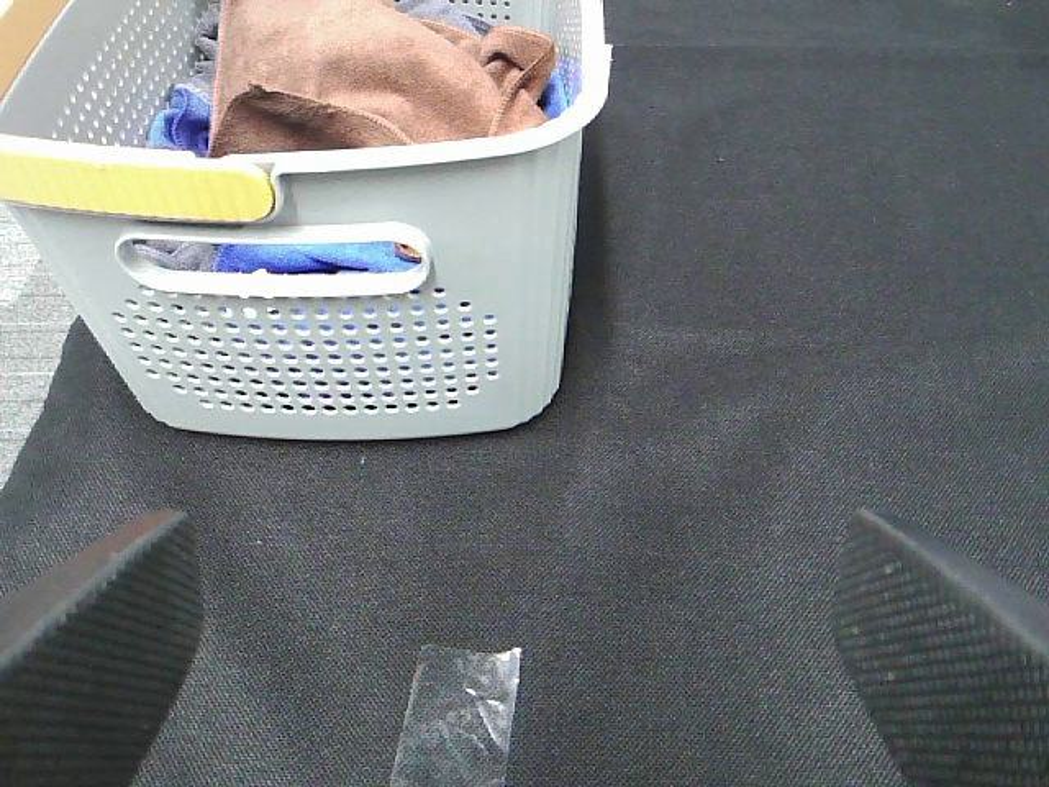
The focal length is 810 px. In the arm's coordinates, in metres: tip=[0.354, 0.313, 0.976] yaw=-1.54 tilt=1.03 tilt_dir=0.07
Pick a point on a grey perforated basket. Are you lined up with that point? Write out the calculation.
Grey perforated basket: at (359, 328)
Spot straight below the gripper: below the picture
Error right in the picture ≈ -0.076 m
Error up in the picture ≈ 0.178 m
Picture right, in the arm's axes = (cos(yaw), sin(yaw)) = (cos(-1.54), sin(-1.54)) = (0.031, -1.000)
Picture up, in the arm's axes = (-sin(yaw), cos(yaw)) = (1.000, 0.031)
Move = error right * picture right + error up * picture up = -0.076 * (0.031, -1.000) + 0.178 * (1.000, 0.031) = (0.176, 0.082) m
Goal = tip + move = (0.354, 0.313) + (0.176, 0.082) = (0.530, 0.395) m
Length of the move = sqrt(0.176^2 + 0.082^2) = 0.194 m
Lined up (within 0.02 m)? 0.194 >= 0.02, so no
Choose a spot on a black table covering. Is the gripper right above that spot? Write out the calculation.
Black table covering: at (787, 328)
Spot straight below the gripper: below the picture
Error right in the picture ≈ 0.149 m
Error up in the picture ≈ 0.263 m
Picture right, in the arm's axes = (cos(yaw), sin(yaw)) = (cos(-1.54), sin(-1.54)) = (0.031, -1.000)
Picture up, in the arm's axes = (-sin(yaw), cos(yaw)) = (1.000, 0.031)
Move = error right * picture right + error up * picture up = 0.149 * (0.031, -1.000) + 0.263 * (1.000, 0.031) = (0.268, -0.141) m
Goal = tip + move = (0.354, 0.313) + (0.268, -0.141) = (0.622, 0.172) m
Length of the move = sqrt(0.268^2 + (-0.141)^2) = 0.303 m
Lined up (within 0.02 m)? 0.303 >= 0.02, so no
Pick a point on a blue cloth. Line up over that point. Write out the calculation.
Blue cloth: at (310, 259)
Spot straight below the gripper: below the picture
Error right in the picture ≈ -0.105 m
Error up in the picture ≈ 0.225 m
Picture right, in the arm's axes = (cos(yaw), sin(yaw)) = (cos(-1.54), sin(-1.54)) = (0.031, -1.000)
Picture up, in the arm's axes = (-sin(yaw), cos(yaw)) = (1.000, 0.031)
Move = error right * picture right + error up * picture up = -0.105 * (0.031, -1.000) + 0.225 * (1.000, 0.031) = (0.222, 0.112) m
Goal = tip + move = (0.354, 0.313) + (0.222, 0.112) = (0.576, 0.425) m
Length of the move = sqrt(0.222^2 + 0.112^2) = 0.249 m
Lined up to begin with (within 0.02 m)? 0.249 >= 0.02, so no
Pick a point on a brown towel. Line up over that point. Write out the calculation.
Brown towel: at (369, 76)
Spot straight below the gripper: below the picture
Error right in the picture ≈ -0.096 m
Error up in the picture ≈ 0.382 m
Picture right, in the arm's axes = (cos(yaw), sin(yaw)) = (cos(-1.54), sin(-1.54)) = (0.031, -1.000)
Picture up, in the arm's axes = (-sin(yaw), cos(yaw)) = (1.000, 0.031)
Move = error right * picture right + error up * picture up = -0.096 * (0.031, -1.000) + 0.382 * (1.000, 0.031) = (0.379, 0.108) m
Goal = tip + move = (0.354, 0.313) + (0.379, 0.108) = (0.733, 0.421) m
Length of the move = sqrt(0.379^2 + 0.108^2) = 0.394 m
Lined up to begin with (within 0.02 m)? 0.394 >= 0.02, so no
